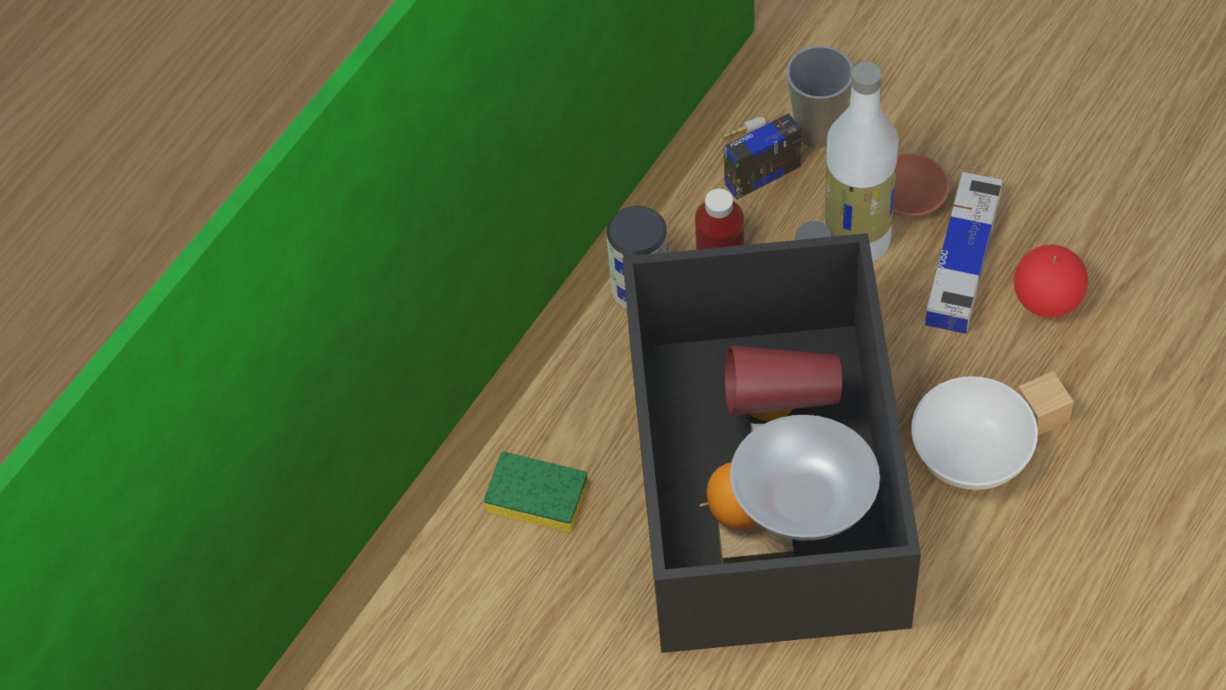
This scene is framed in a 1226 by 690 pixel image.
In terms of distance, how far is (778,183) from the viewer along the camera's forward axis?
2887mm

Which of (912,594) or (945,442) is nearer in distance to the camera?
(912,594)

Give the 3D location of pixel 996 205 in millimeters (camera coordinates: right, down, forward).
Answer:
(430, -157, 2811)

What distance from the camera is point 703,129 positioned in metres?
3.72

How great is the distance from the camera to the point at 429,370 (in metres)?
3.31

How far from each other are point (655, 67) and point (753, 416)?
955mm

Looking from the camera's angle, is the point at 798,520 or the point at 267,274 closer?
the point at 798,520

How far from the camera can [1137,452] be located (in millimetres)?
2680

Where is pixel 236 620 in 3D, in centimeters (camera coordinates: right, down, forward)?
(-47.0, 34.3, 312.5)

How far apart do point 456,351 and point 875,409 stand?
0.87m

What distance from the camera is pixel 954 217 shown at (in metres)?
2.81

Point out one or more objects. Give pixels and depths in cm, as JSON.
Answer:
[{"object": "box", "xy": [762, 156], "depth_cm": 283.3}, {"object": "cup", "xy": [818, 90], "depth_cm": 290.5}]

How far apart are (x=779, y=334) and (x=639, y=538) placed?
29.2 centimetres

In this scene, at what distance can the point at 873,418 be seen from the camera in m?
2.67

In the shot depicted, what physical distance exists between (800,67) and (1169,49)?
1.487 ft

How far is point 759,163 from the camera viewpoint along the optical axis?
284.2 centimetres

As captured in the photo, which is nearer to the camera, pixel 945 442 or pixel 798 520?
pixel 798 520

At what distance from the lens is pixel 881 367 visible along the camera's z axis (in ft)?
8.38
